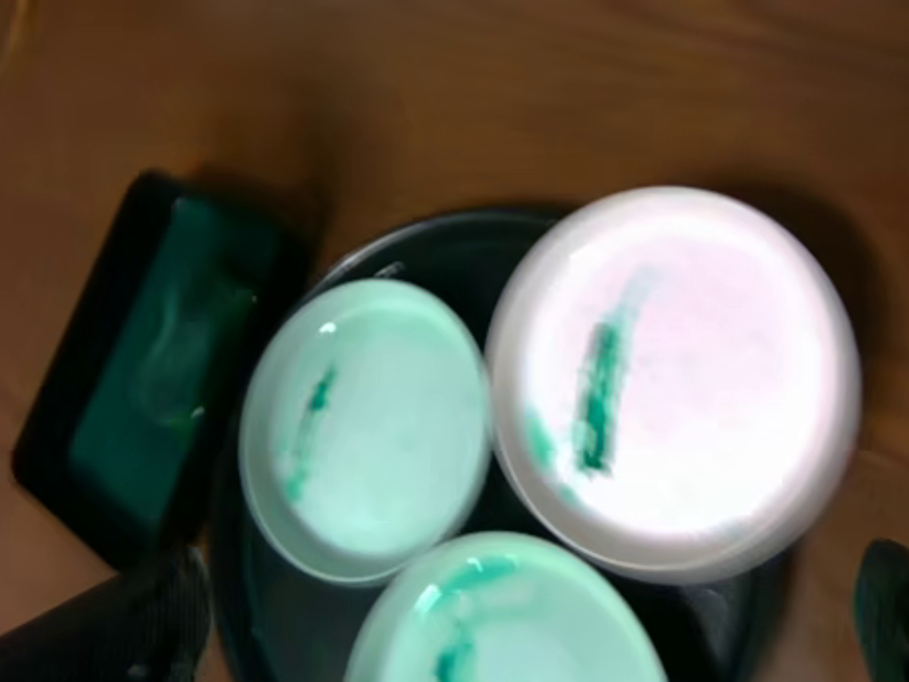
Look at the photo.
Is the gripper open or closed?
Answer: The gripper is open.
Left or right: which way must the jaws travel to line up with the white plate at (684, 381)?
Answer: right
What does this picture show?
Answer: Three pale round dishes with green streaks sit on a dark round tray or plate on a brown wooden surface, next to a dark rectangular object with a green face.
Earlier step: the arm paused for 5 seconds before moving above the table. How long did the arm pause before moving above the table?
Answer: 5 seconds
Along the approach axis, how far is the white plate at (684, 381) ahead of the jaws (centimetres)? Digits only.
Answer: 21.6
